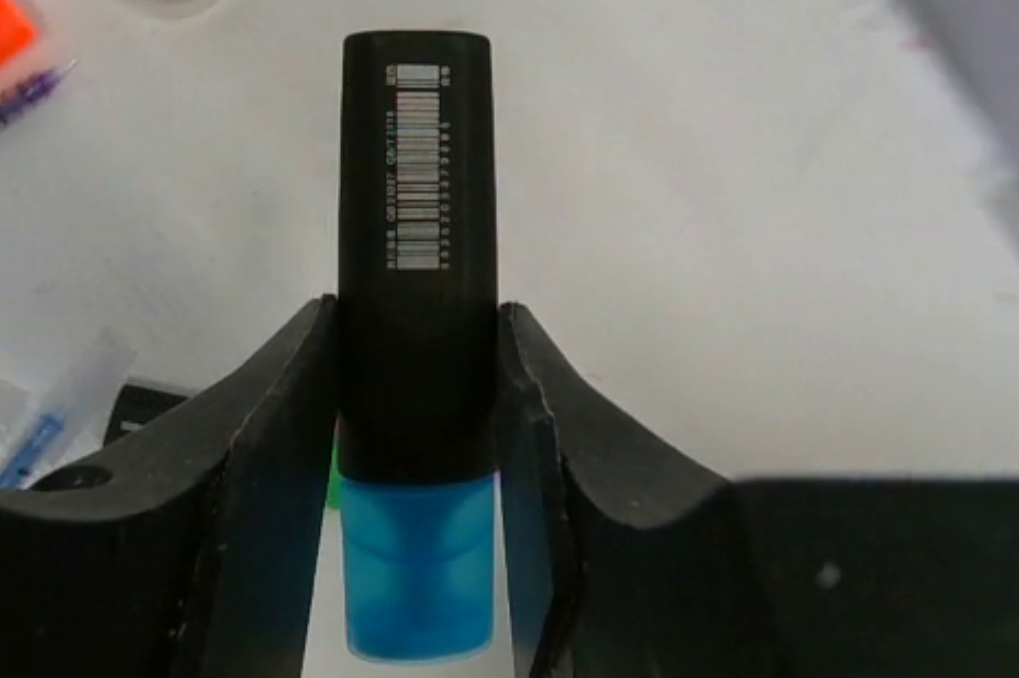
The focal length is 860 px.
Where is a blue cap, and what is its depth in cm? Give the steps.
Location: (418, 540)
Endpoints: (417, 489), (419, 662)
Apparent size = √((419 - 417)² + (662 - 489)²) = 173 px
Real size ≈ 2.8 cm
Depth = focal length · real size / apparent size = 860 · 2.8 / 173 = 13.9 cm
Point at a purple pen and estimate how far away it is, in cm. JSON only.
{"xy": [3, 110], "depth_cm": 28.9}
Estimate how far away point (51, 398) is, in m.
0.293
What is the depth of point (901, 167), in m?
0.407
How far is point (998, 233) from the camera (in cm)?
42.3
